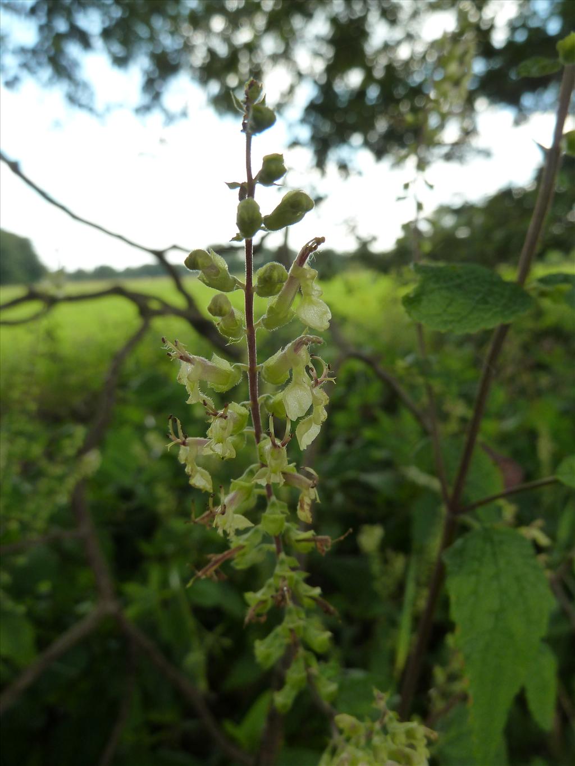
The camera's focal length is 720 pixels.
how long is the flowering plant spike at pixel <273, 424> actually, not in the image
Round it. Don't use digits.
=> eleven centimetres
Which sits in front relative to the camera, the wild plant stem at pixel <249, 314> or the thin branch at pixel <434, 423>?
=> the wild plant stem
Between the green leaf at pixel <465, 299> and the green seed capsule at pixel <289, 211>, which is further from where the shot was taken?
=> the green leaf
